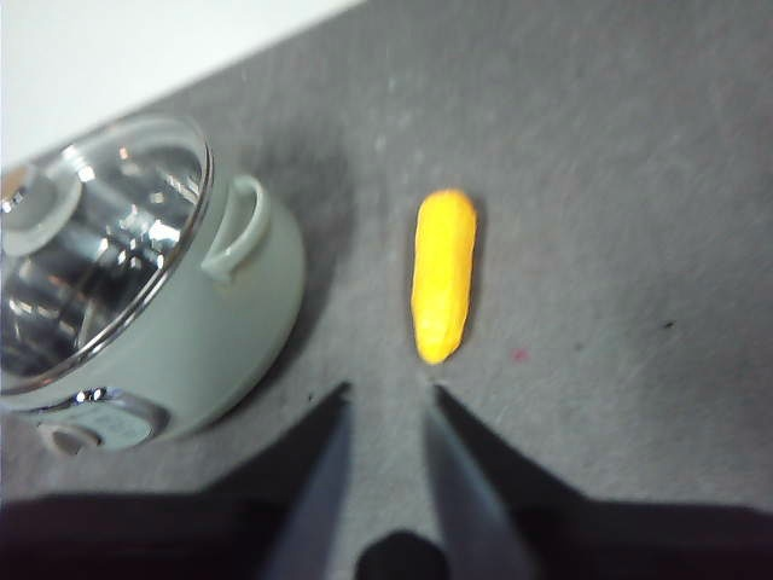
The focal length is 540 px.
### Which side of the image centre has room free of the lid, left or right? Answer in JSON.
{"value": "right"}

### Turned a quarter turn clockwise, would the corn sit above the lid in the picture? Answer in JSON.
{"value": "no"}

